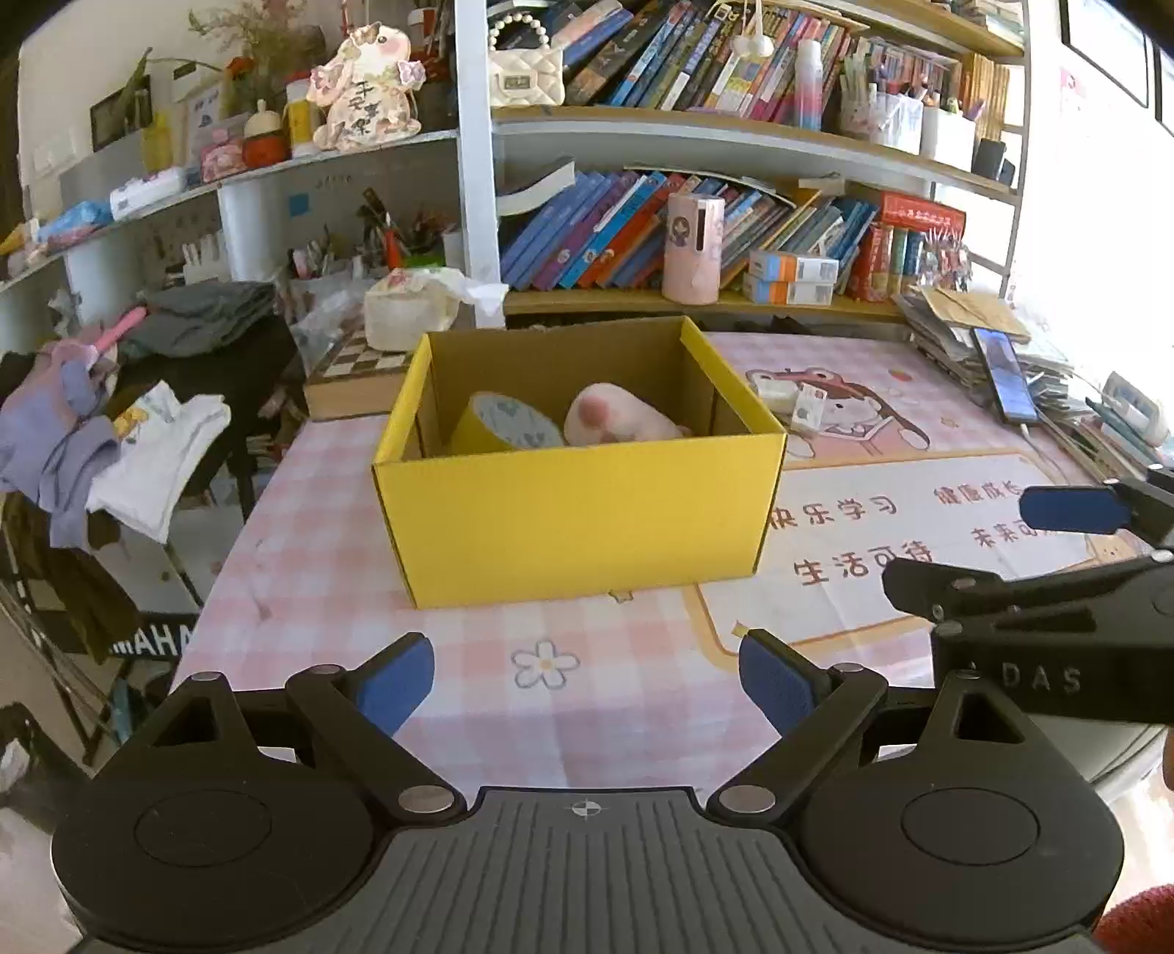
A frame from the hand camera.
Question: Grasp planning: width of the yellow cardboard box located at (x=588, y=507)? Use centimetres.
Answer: 23.9 cm

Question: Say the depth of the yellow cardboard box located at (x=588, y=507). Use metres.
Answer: 0.320 m

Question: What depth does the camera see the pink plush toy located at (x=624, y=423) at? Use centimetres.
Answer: 42.3 cm

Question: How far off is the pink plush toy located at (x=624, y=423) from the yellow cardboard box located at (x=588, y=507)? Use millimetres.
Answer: 126 mm

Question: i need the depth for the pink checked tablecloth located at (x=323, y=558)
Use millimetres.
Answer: 393 mm

